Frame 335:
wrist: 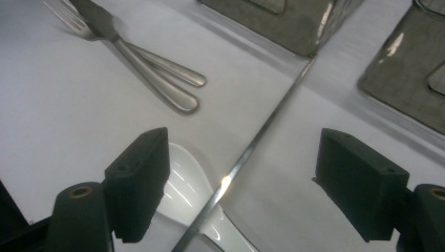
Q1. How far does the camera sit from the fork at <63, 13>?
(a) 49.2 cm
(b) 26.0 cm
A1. b

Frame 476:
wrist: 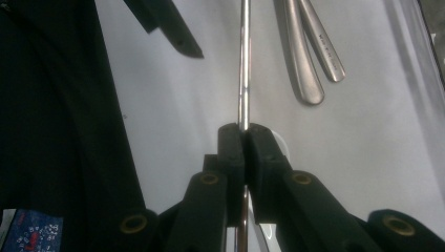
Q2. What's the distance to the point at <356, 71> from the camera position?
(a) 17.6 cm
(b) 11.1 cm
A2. a

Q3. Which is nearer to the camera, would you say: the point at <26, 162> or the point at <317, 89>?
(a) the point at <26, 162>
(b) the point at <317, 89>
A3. b

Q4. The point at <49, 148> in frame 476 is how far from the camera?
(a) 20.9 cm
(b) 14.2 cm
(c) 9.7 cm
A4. a

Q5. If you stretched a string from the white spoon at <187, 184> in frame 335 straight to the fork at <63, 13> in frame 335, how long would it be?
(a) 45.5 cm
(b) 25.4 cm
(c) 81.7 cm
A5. b

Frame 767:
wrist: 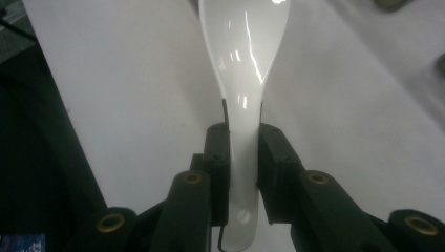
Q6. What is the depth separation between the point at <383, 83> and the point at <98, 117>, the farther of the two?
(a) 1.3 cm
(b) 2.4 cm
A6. b

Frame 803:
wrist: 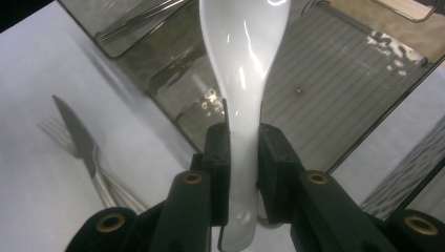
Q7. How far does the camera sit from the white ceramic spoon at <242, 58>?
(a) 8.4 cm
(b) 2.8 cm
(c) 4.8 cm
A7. a

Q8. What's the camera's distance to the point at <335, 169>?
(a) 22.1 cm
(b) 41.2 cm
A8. a

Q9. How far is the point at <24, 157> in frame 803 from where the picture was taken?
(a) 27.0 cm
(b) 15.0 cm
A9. a

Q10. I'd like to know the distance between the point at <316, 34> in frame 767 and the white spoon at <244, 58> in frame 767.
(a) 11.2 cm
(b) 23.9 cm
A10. a

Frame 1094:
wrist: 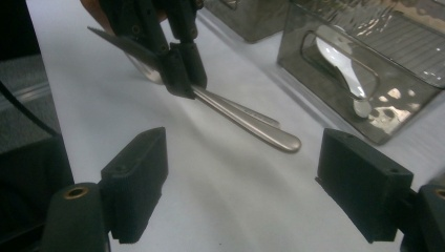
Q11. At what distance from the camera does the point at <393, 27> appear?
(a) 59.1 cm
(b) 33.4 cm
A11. b

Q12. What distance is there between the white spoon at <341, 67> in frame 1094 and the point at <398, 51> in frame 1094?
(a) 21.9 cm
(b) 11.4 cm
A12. b

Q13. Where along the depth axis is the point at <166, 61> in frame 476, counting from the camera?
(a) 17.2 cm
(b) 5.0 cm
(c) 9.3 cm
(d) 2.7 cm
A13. a

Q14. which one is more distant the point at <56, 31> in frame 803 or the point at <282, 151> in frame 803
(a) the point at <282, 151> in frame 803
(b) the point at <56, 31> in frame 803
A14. b

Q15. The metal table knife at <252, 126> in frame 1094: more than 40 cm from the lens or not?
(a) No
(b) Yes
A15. a

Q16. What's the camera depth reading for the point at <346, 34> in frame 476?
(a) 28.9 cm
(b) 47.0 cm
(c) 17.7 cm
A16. c

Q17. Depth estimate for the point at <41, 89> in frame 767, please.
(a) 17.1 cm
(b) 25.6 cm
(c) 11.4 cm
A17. b

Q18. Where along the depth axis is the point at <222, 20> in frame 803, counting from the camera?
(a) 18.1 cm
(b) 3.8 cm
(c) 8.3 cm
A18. c

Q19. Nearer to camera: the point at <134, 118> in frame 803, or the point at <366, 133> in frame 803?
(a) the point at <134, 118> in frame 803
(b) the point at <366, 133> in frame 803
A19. b

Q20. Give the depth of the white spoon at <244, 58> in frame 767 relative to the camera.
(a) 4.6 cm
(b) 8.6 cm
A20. b

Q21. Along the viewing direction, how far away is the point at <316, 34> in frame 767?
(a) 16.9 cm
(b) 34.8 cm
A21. a

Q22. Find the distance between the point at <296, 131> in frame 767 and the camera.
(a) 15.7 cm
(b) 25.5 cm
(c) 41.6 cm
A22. a

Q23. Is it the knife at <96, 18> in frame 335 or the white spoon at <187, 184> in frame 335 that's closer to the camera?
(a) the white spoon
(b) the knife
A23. a

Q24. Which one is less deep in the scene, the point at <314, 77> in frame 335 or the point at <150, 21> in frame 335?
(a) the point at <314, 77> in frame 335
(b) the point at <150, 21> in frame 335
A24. a

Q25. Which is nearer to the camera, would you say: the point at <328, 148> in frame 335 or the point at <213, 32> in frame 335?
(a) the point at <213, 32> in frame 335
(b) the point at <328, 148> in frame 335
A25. b

